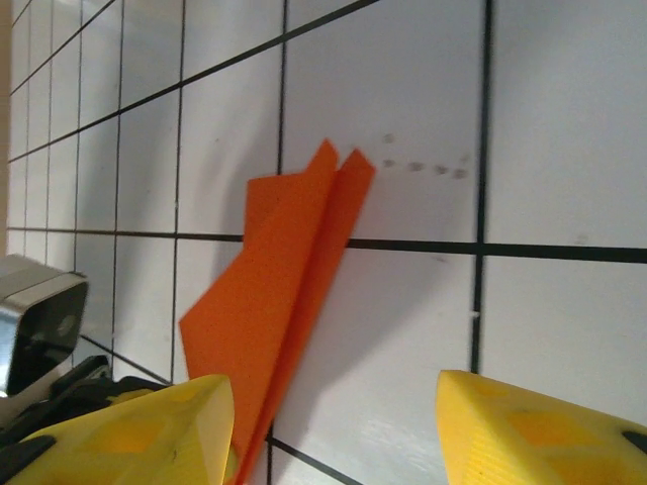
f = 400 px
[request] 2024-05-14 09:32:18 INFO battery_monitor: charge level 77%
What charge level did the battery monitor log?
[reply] The battery monitor logged a charge level of 77%.
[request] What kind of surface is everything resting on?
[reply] White tiles with dark lines
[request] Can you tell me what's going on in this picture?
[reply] A folded piece of orange paper, resembling a paper plane, lies on white tiles with dark grout lines, with yellow gripper fingers visible at the bottom of the view.
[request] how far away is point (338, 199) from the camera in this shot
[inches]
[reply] 6.7
